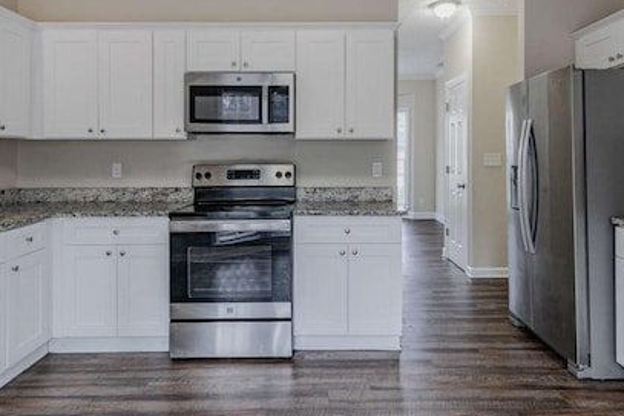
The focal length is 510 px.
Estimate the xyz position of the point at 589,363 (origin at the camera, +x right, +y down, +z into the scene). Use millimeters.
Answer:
(1605, 887, 2931)

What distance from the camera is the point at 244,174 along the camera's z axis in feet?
12.4

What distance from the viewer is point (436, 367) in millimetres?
3158

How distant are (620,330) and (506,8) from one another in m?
3.30

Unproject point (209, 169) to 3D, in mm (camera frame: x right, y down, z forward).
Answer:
(-757, -294, 3810)

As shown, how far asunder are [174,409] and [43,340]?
118 cm

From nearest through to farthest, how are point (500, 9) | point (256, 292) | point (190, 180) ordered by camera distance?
1. point (256, 292)
2. point (190, 180)
3. point (500, 9)

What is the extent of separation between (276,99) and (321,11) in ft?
2.79

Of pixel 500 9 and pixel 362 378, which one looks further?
pixel 500 9

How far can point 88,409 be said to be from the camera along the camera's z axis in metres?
2.77

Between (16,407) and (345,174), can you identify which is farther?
(345,174)

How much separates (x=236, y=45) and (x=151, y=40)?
604 millimetres

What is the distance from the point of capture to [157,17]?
382 centimetres

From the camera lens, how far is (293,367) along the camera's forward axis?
10.5 feet

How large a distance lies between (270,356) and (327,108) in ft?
5.56

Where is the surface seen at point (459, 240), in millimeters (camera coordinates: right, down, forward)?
(1679, 356, 5728)

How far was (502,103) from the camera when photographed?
5.04 meters

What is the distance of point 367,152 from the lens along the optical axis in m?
3.86

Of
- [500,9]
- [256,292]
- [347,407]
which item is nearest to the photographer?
[347,407]

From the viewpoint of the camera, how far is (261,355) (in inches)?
131

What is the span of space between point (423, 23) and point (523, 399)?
4.15 meters

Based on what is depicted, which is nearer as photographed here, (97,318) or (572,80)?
(572,80)

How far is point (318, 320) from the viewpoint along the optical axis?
3.41m
